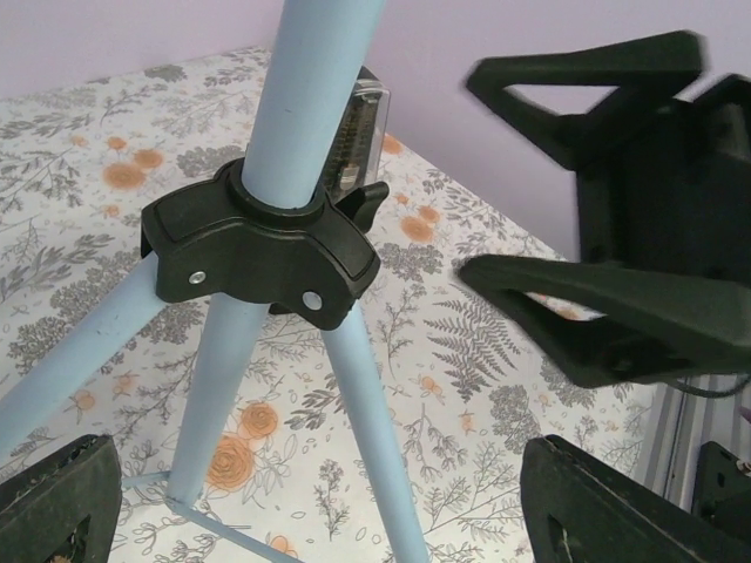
> Depth to the collar, please. Give it in centimetres. Answer in a sentence.
The depth is 12.6 centimetres.
> Should the TCP slide left or right to align with the collar? Tell me briefly.
left
